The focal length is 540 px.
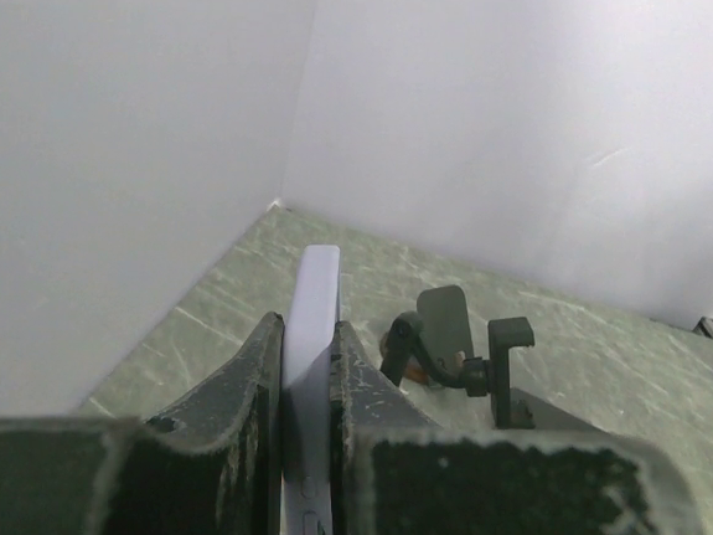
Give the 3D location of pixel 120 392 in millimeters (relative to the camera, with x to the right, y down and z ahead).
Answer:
(-197, 105, 439)

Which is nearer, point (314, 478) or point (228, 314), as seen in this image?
point (314, 478)

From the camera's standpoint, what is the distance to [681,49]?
27.82 inches

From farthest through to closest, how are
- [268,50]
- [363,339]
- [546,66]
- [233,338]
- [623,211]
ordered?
[623,211] > [546,66] > [268,50] > [363,339] > [233,338]

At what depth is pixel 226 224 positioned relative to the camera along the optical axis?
2.184 feet

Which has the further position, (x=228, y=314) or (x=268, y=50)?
(x=268, y=50)

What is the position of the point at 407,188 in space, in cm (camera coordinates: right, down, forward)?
(8.0, -12.6, 85.4)

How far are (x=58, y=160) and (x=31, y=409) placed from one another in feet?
0.579

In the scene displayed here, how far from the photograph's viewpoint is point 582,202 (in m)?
0.816

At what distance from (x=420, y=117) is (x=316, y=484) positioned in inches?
29.36

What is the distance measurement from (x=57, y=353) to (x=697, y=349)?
2.618 feet

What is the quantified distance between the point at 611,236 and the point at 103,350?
727mm

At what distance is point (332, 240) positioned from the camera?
78.6 cm

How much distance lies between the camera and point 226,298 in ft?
1.948

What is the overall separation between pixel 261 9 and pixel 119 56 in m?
0.264

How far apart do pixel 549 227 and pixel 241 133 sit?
0.496 metres

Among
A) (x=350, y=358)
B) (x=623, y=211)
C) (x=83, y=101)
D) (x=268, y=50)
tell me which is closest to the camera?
(x=350, y=358)

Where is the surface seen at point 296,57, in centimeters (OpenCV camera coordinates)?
(-8.5, -29.7, 75.3)

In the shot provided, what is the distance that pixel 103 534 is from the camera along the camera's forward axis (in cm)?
3.5

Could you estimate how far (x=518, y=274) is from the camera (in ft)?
2.904

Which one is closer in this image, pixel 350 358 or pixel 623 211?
pixel 350 358

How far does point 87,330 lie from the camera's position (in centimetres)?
41.1

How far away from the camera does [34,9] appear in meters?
0.266
